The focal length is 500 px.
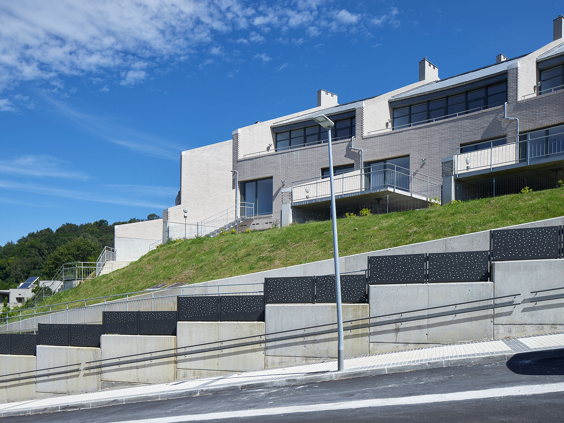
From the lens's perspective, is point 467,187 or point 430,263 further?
point 467,187

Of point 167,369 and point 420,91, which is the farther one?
point 420,91

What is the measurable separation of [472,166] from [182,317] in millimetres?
15784

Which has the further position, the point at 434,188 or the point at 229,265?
the point at 434,188

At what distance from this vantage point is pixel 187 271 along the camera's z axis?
24.6 meters

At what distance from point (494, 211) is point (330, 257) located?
22.7 feet

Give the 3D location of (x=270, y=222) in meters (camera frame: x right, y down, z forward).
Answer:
(-0.75, 0.76, 33.16)

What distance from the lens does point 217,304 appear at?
53.7 feet

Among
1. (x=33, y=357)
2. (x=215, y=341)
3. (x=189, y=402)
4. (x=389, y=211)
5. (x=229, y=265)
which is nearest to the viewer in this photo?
(x=189, y=402)

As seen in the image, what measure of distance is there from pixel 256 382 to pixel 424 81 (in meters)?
29.1

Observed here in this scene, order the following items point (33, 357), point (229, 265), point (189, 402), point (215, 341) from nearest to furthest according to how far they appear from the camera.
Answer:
point (189, 402) → point (215, 341) → point (33, 357) → point (229, 265)

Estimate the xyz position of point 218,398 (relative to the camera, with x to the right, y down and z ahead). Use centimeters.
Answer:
(-155, 457, 1224)

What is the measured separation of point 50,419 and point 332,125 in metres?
11.0

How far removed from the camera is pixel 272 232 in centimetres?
2746

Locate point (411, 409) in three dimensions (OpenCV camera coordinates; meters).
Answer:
(2.22, 3.40, 8.55)

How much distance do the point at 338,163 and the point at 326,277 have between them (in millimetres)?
18526

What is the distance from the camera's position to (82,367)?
59.2ft

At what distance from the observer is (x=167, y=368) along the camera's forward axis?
16681 mm

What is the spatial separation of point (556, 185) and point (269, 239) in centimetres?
1387

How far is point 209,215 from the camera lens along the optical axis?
37.1 meters

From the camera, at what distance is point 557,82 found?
26750mm

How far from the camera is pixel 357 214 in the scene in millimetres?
28676

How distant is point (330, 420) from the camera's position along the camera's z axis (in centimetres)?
861
